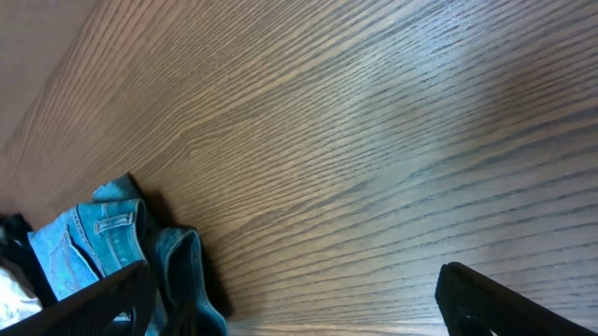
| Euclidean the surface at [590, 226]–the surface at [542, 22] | 112 millimetres. |
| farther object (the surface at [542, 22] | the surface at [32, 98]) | The surface at [32, 98]. |
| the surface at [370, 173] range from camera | 217 millimetres. |
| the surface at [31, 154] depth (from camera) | 479 millimetres. |
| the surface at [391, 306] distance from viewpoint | 242 millimetres. |
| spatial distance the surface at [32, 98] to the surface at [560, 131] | 574 millimetres. |
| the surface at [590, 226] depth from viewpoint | 165 millimetres. |
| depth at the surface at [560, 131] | 159 millimetres. |
